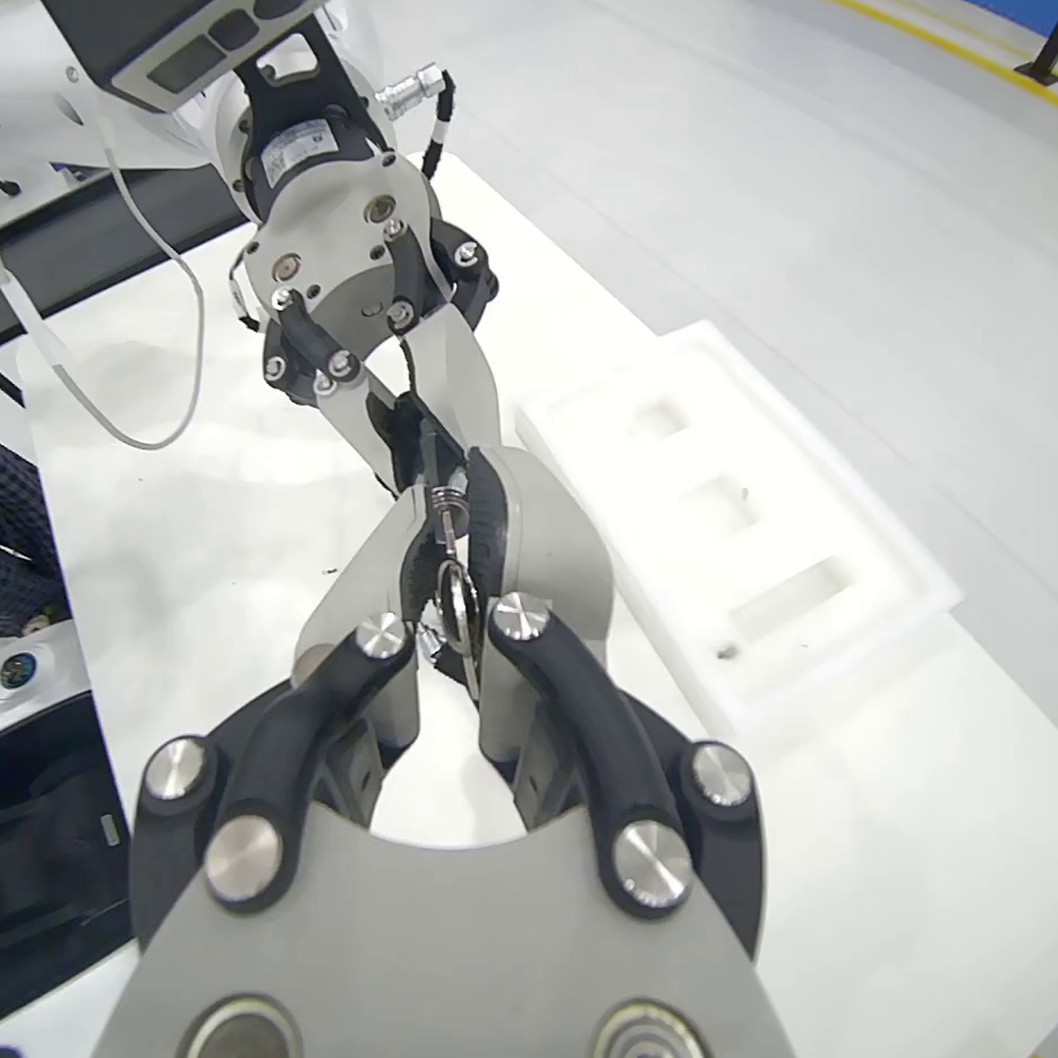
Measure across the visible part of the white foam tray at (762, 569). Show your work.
Actual size ~ 29.5 cm
Edges: (640, 357), (840, 672)
Size in the image = sqrt((840 - 640)**2 + (672 - 357)**2) = 373 px
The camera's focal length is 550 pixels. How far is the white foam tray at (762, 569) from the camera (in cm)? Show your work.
Distance from the camera = focal length * actual size / size in the image = 550 * 29.5 / 373 = 43.5 cm
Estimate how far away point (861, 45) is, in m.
1.931
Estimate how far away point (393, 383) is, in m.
0.547
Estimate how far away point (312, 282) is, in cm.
19.0
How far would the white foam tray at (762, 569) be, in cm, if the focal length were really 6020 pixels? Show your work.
Distance from the camera = focal length * actual size / size in the image = 6020 * 29.5 / 373 = 476.1 cm
